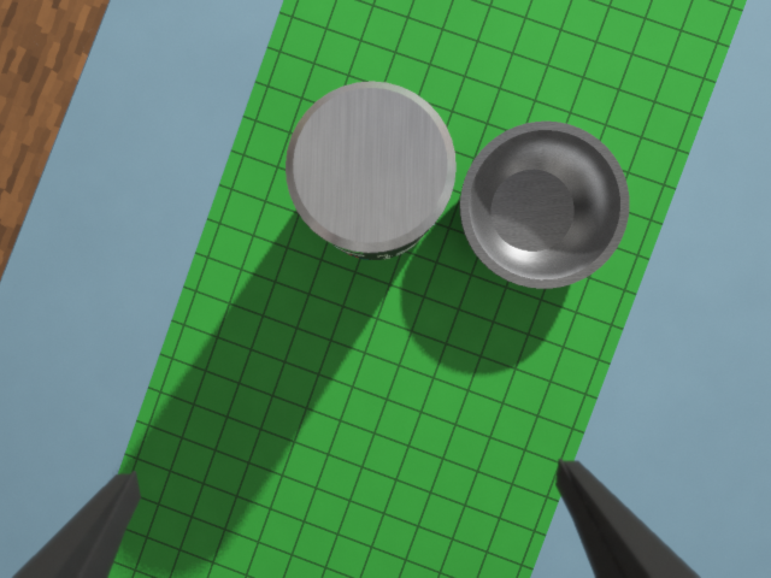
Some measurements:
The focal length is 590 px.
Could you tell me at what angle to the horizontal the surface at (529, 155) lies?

42°.

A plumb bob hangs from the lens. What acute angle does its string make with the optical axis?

1°.

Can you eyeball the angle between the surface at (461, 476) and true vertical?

90°.

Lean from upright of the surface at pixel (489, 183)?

50°.

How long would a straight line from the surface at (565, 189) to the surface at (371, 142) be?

6.1 inches.

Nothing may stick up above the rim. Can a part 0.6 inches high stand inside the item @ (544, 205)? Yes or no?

Yes.

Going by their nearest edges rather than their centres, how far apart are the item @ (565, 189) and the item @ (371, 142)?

0.5 inches.

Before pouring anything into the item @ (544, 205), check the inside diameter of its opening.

3.3 inches.

